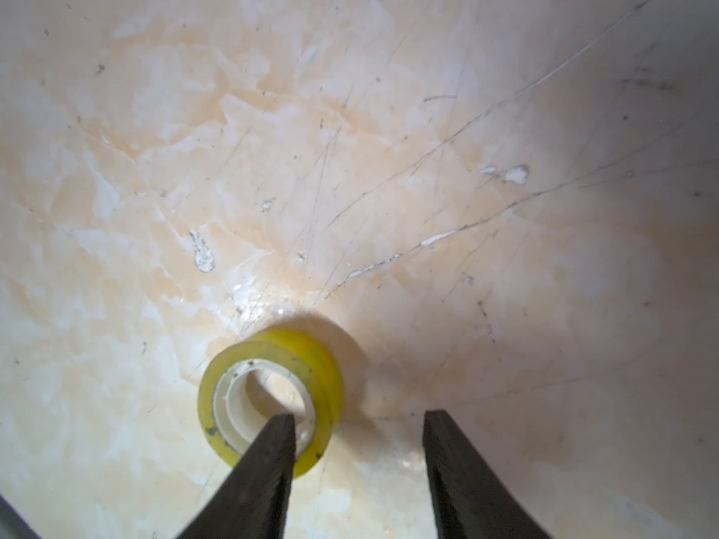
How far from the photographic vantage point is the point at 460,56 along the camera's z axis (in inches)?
4.03

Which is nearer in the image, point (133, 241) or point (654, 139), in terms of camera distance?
point (654, 139)

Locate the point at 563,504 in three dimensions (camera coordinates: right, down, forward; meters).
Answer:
(0.069, 0.074, 0.104)

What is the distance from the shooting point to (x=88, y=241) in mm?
128

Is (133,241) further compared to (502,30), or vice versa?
(133,241)

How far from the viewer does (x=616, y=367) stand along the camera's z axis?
100mm

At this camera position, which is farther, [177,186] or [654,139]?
[177,186]

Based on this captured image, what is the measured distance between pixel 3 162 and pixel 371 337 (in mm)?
180

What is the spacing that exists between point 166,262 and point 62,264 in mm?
53

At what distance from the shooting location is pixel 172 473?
127 mm

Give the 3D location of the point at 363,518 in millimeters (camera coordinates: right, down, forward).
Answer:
(1, 88, 115)

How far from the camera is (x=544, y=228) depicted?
101 mm

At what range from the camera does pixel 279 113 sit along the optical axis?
4.43 inches

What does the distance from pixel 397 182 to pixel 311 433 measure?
85 millimetres

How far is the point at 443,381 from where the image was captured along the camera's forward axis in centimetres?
10.8

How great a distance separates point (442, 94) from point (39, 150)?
0.562 ft

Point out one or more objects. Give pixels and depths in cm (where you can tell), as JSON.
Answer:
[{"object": "beige marbled tabletop", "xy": [342, 186], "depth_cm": 11.0}, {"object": "small yellowish-clear tape roll", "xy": [322, 373]}]

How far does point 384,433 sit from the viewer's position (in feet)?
0.369
